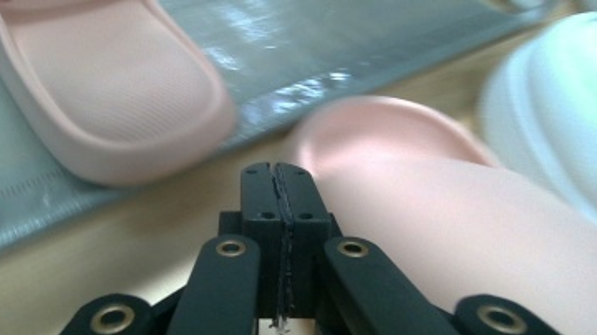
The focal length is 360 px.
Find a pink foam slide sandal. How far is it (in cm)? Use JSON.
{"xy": [115, 85], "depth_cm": 16.0}
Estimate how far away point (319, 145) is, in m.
0.152
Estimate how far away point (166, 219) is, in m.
0.166
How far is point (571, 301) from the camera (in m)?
0.073
